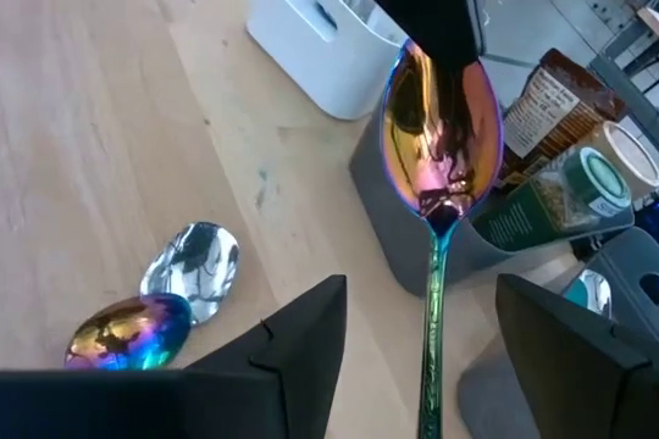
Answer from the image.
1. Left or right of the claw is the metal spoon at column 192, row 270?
Left.
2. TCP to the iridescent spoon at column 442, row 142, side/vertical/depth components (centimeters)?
0.6 cm to the right; 3.8 cm up; 1.3 cm forward.
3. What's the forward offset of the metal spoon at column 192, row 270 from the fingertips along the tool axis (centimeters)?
6.5 cm.
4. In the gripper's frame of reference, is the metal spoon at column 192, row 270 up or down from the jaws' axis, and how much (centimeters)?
2.9 cm down.
